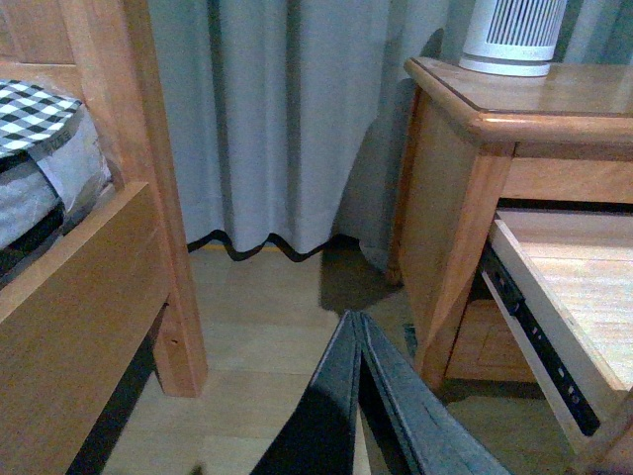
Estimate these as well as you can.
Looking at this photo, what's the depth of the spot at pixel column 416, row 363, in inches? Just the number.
23.5
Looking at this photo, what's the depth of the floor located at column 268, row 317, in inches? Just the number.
32.8
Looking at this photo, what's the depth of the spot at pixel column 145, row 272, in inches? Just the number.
18.1
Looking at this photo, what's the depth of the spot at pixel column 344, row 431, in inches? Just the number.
2.4
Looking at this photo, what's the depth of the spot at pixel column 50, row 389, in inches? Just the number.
11.8
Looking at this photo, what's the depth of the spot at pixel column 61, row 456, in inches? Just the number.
12.4
